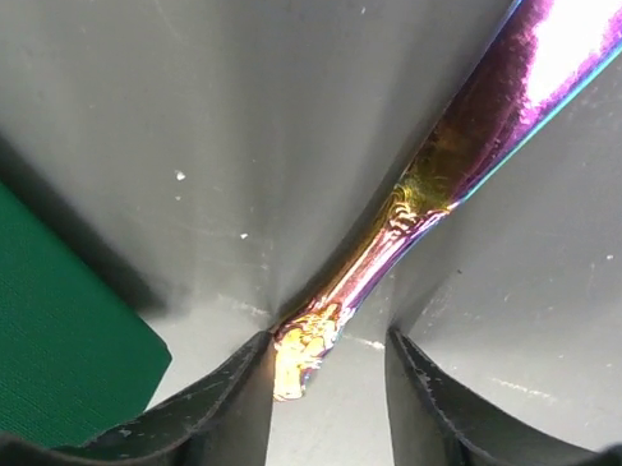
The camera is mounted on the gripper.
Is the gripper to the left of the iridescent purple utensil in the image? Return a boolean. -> true
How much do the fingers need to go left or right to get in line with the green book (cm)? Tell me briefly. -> 6.5 centimeters left, roughly.
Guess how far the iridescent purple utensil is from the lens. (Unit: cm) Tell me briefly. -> That's 7.6 centimeters.
